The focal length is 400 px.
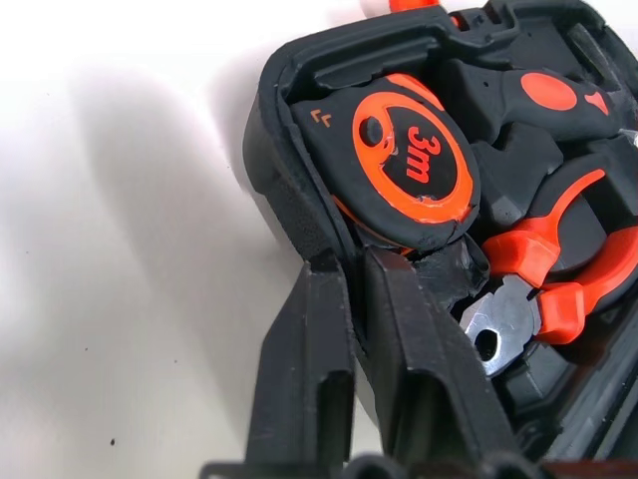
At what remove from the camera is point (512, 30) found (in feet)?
0.505

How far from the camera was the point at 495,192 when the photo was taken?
0.125 m

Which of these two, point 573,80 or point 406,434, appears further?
point 573,80

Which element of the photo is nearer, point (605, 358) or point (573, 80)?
point (605, 358)

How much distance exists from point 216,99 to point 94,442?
4.30 inches

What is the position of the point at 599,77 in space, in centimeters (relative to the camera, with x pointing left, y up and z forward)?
(-12.9, 7.6, 17.9)

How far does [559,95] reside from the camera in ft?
0.500

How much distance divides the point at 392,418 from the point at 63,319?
89 mm

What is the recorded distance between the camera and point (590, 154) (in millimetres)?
151

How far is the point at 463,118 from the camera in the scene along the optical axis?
0.140 m

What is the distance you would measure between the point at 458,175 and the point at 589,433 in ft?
0.282

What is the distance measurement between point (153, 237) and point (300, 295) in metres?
0.060

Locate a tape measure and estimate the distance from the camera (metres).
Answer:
(414, 161), 0.112 metres

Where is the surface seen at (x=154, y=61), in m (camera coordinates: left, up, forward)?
(0.055, 0.060, 0.131)

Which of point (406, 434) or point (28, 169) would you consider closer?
point (406, 434)

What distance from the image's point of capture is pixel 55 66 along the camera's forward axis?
119 mm

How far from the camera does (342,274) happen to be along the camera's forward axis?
0.276 feet

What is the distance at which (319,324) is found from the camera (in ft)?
0.226
